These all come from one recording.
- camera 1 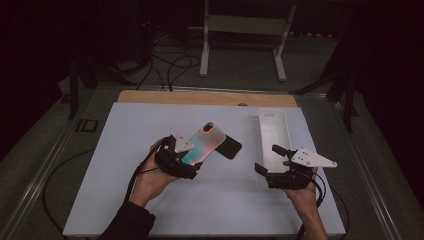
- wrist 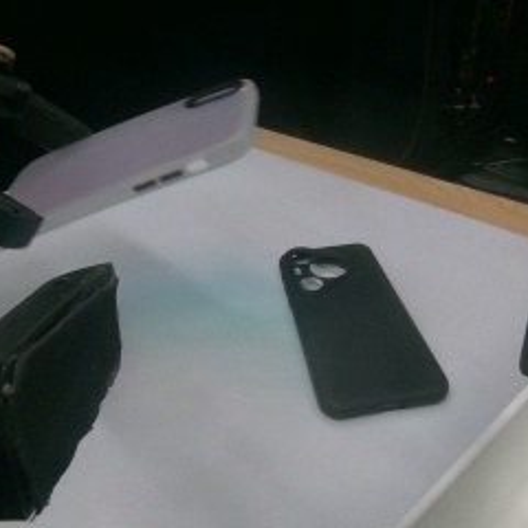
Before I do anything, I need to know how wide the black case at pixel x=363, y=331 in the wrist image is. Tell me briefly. Maybe 7.6 centimeters.
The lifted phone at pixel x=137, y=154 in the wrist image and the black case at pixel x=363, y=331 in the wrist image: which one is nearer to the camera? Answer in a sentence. The lifted phone is closer.
